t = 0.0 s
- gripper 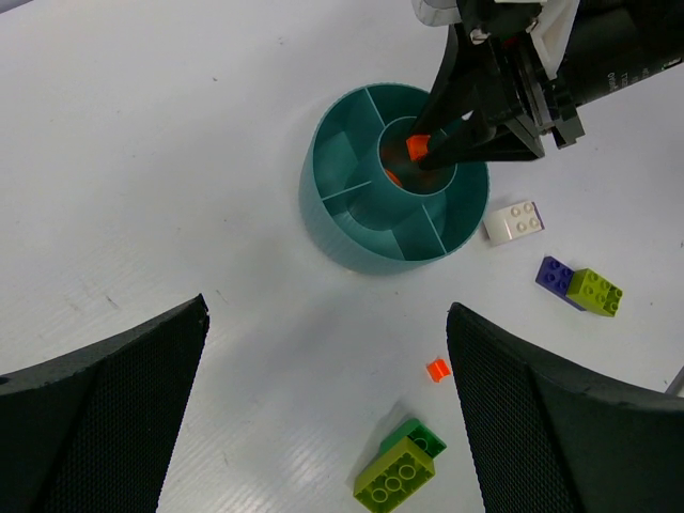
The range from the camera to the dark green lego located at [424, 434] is 35 cm.
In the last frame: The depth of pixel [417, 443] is 35 cm.
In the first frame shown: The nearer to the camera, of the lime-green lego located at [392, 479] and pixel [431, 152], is pixel [431, 152].
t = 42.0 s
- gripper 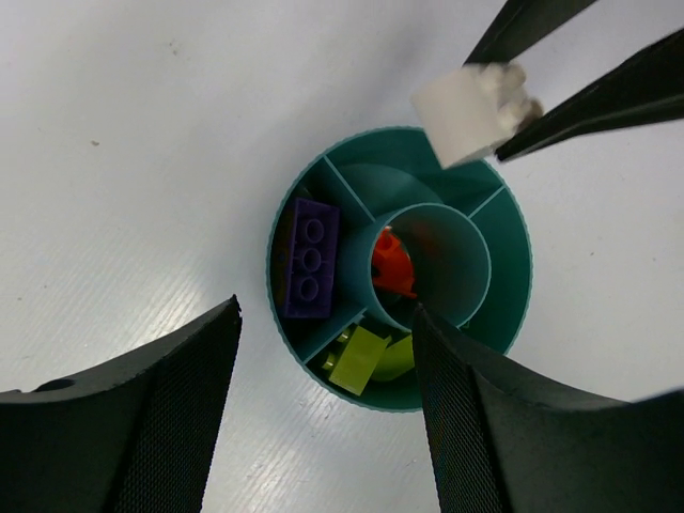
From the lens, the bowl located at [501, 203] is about 24 cm away.
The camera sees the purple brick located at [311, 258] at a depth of 23 cm.
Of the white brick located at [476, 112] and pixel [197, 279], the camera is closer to the white brick located at [476, 112].
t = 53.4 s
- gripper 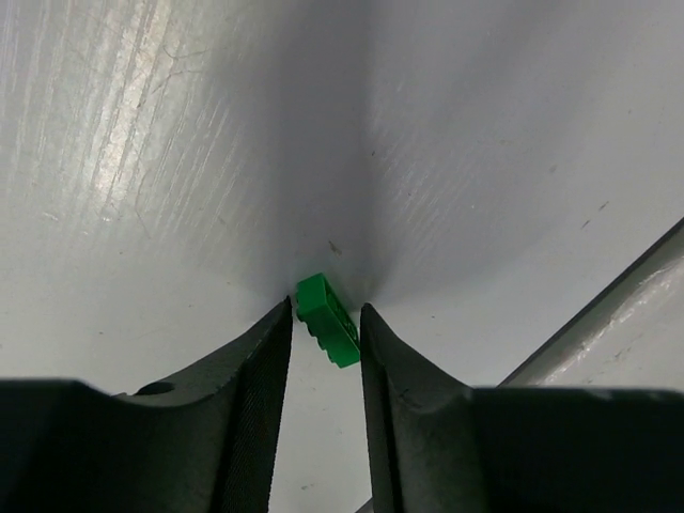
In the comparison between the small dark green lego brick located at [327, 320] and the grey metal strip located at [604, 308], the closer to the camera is the small dark green lego brick.
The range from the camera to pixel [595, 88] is 12 cm.
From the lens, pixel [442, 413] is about 4 cm away.
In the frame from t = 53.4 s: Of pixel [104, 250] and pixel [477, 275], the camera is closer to pixel [104, 250].
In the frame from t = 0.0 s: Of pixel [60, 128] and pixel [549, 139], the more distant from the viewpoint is pixel [549, 139].
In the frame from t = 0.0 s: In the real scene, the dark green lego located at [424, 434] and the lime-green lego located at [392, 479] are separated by 4 cm, point to point.
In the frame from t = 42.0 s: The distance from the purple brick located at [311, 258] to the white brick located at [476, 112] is 12 cm.
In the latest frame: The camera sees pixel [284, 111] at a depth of 11 cm.
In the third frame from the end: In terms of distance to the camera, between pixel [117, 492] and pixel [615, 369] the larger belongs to pixel [615, 369].
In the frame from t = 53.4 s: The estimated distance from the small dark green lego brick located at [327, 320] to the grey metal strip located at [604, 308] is 12 cm.
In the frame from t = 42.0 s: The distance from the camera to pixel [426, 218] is 22 cm.
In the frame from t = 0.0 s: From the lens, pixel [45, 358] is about 32 cm away.
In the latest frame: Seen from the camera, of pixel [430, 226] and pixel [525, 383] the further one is pixel [525, 383].
